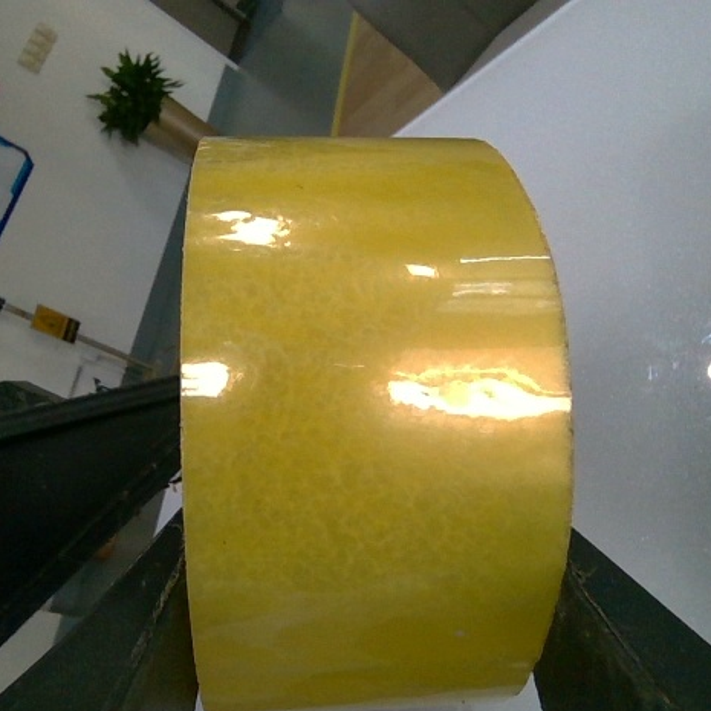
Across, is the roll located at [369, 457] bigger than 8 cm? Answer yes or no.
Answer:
no
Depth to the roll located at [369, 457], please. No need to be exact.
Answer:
Somewhere near 7 cm.
